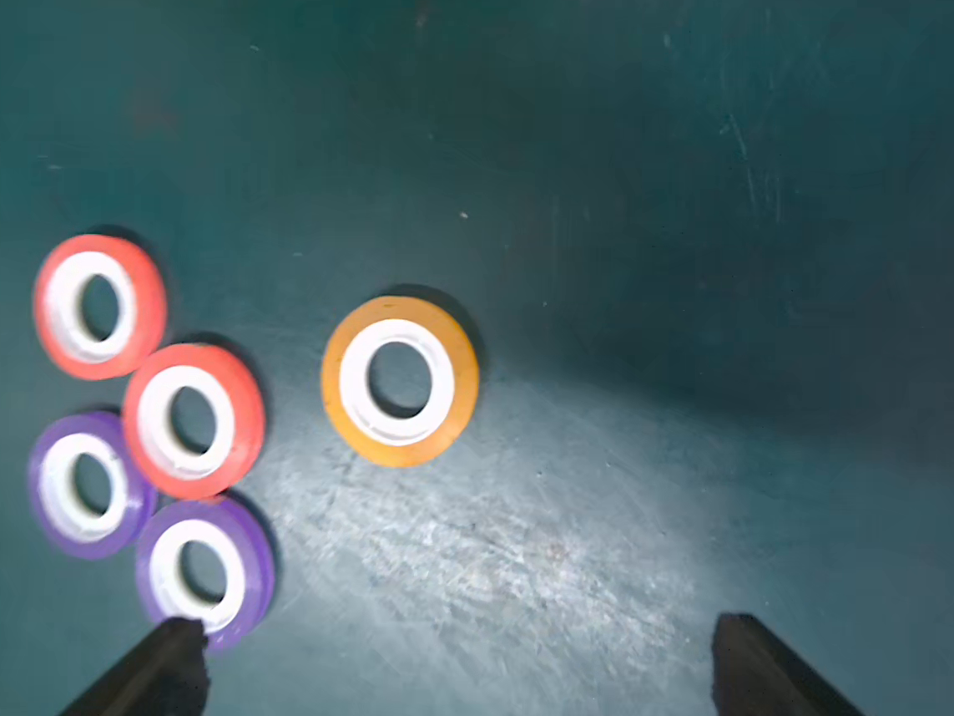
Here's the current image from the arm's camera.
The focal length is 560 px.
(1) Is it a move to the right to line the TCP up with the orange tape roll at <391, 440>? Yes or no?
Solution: no
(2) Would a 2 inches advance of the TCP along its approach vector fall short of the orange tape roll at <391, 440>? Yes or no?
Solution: yes
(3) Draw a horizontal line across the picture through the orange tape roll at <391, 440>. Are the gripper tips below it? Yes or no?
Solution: yes
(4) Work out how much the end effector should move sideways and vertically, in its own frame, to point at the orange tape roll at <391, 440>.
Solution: left: 0.7 inches, then down: 1.1 inches
